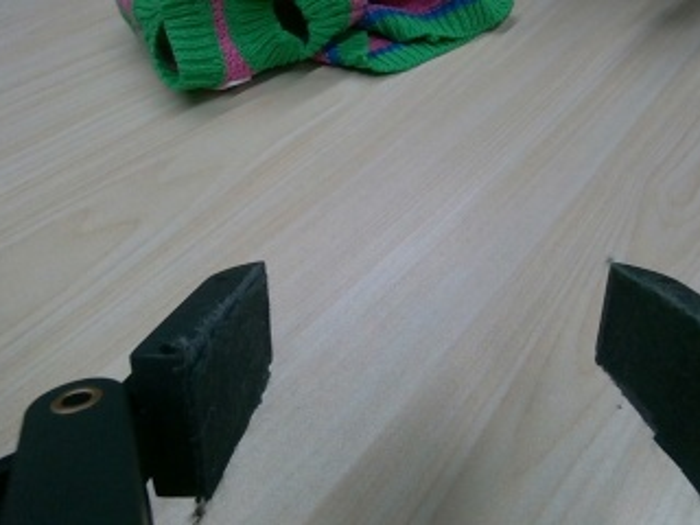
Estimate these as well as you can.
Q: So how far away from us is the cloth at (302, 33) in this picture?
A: 0.251 m
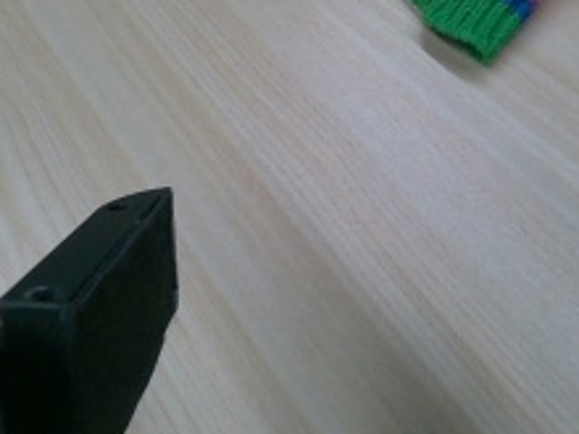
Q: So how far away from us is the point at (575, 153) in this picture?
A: 0.153 m
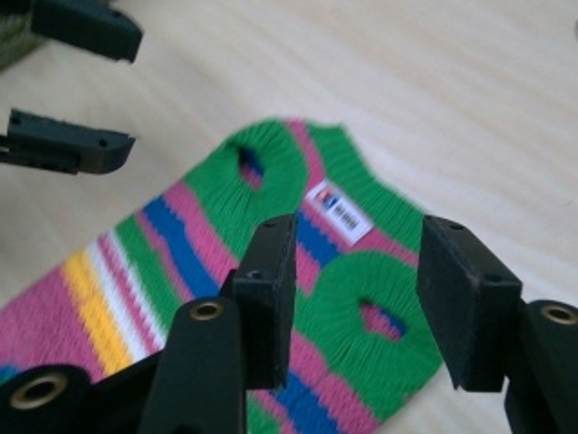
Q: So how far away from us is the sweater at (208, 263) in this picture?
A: 0.206 m
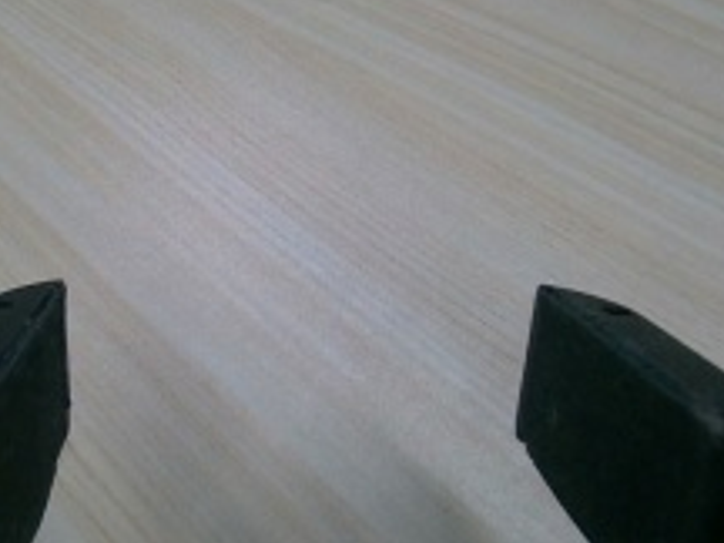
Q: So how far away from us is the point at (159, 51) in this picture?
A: 0.184 m
